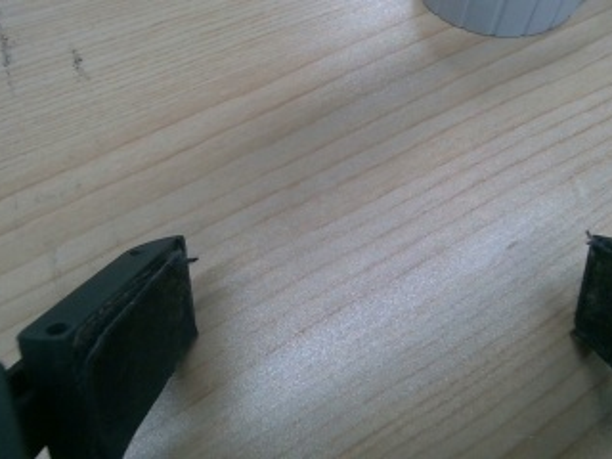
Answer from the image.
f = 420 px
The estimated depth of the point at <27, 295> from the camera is 11 cm.
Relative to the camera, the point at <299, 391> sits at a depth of 9 cm.
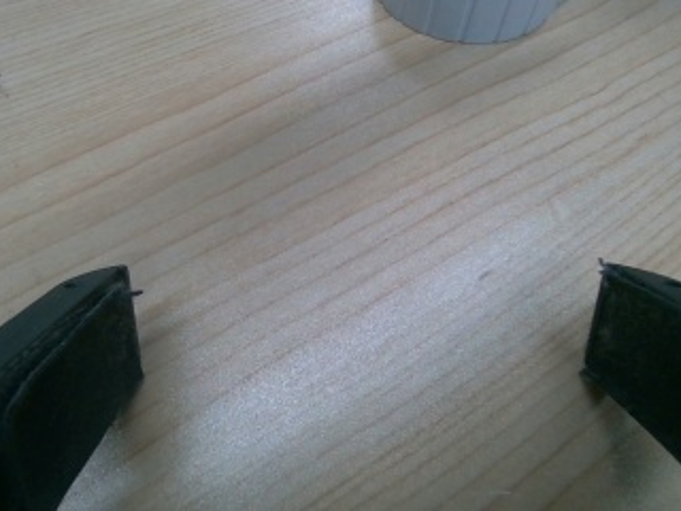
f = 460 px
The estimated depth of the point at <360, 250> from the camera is 11 cm.
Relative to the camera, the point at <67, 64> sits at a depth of 13 cm.
